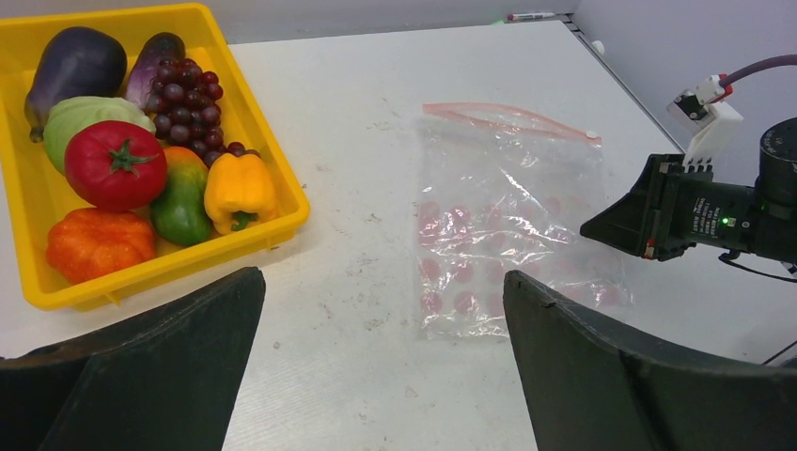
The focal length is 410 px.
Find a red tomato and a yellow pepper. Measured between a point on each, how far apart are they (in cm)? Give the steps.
Red tomato: pixel (115, 159), depth ≈ 34.8 cm
Yellow pepper: pixel (242, 206), depth ≈ 40.6 cm
Difference across the image ≈ 9.6 cm
Depth difference = 40.6 - 34.8 = 5.8 cm
Straight-line distance = √(difference across the image² + depth difference²) = √(9.6² + 5.8²) = 11.2 cm
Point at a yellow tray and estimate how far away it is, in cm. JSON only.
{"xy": [42, 199], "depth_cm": 40.4}
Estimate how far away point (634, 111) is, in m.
0.75
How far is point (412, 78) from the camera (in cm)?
65.9
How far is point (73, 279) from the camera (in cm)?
35.2
